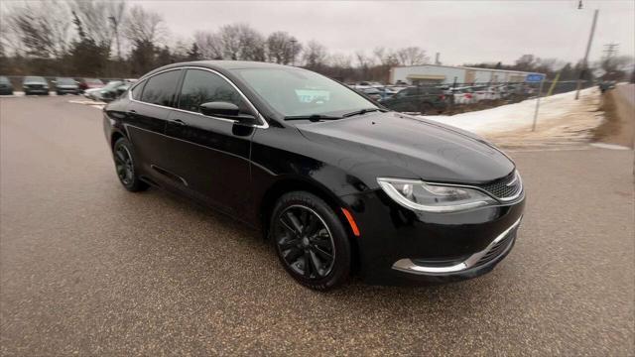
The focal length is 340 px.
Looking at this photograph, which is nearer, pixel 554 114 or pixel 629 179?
pixel 629 179

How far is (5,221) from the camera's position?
354 cm

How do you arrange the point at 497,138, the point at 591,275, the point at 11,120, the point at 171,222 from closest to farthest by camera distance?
1. the point at 591,275
2. the point at 171,222
3. the point at 497,138
4. the point at 11,120

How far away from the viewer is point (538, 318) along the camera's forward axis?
7.14 ft

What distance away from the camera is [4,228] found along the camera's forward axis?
11.1 ft

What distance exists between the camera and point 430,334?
80.5 inches

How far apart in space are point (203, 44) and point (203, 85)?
73326 mm

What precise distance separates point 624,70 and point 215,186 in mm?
94553

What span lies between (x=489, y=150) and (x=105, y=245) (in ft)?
10.8

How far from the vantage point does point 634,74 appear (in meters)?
69.1

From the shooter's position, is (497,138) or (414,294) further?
(497,138)

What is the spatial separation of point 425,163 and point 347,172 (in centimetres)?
46

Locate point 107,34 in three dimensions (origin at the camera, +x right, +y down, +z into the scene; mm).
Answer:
(-31724, -21824, 51688)

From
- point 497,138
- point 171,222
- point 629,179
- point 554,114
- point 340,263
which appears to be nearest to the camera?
point 340,263

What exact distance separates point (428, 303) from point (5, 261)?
3.34 m

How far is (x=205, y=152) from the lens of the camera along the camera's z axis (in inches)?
112

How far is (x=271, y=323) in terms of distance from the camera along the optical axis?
2.11 meters

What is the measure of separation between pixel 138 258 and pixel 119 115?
2.11 metres

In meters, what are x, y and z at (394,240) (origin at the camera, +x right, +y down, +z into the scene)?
(0.44, 0.35, 1.94)

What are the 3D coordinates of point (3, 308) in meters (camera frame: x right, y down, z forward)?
(-2.06, 0.86, 2.25)

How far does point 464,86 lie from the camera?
1848cm

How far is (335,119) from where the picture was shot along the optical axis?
8.89 ft
